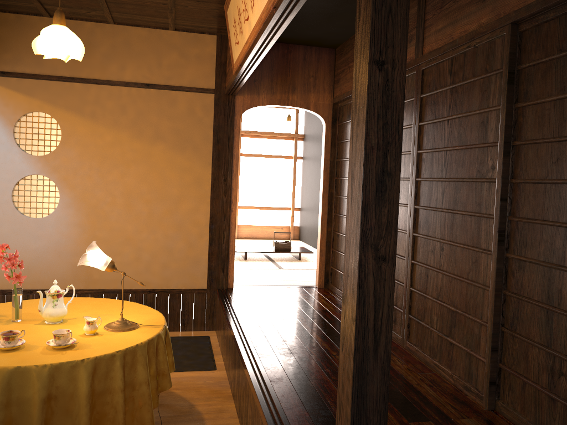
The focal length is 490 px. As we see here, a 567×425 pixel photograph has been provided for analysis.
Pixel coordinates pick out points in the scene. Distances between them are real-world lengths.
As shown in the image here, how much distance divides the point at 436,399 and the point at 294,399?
2.55 ft

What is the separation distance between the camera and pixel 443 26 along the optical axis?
3127 millimetres

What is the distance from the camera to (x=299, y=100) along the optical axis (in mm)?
5196

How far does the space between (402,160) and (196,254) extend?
7.88ft

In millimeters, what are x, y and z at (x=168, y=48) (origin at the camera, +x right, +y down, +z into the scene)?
(-1143, -1492, 4885)

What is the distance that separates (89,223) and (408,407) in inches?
138

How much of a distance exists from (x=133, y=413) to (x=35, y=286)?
2676 millimetres

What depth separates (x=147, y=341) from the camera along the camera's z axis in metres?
2.66

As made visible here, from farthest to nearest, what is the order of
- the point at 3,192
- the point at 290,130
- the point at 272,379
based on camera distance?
the point at 290,130 → the point at 3,192 → the point at 272,379

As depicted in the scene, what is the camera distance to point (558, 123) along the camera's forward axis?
224 cm

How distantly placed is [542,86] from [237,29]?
7.22 feet

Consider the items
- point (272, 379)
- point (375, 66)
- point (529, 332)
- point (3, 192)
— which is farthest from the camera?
point (3, 192)

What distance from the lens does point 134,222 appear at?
4.89 meters

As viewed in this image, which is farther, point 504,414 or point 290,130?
point 290,130

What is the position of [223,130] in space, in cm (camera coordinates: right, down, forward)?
(-62, -69, 503)

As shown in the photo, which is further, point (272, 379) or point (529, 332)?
point (272, 379)

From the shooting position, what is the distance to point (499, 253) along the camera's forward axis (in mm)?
2535

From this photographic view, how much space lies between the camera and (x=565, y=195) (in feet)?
7.17

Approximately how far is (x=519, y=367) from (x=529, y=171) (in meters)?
0.97

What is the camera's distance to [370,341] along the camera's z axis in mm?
1280

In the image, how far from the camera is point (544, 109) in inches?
91.6

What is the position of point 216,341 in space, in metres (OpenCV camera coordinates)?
(-0.65, 1.39, 4.77)

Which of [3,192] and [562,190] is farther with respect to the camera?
[3,192]
